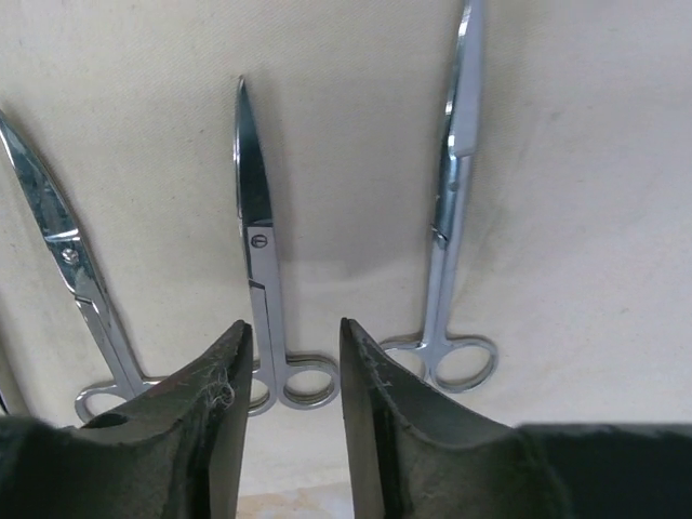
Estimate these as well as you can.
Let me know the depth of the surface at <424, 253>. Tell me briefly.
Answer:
About 16.5 centimeters.
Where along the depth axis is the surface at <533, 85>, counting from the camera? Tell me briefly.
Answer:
The depth is 13.6 centimeters.
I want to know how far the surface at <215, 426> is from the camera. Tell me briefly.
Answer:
Close to 8.2 centimeters.
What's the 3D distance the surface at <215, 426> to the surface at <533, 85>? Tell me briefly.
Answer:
Somewhere around 12.2 centimeters.
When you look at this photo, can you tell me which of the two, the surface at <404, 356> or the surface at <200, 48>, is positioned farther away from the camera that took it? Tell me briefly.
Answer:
It would be the surface at <404, 356>.
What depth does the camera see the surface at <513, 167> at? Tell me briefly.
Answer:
Maybe 15.1 centimeters.
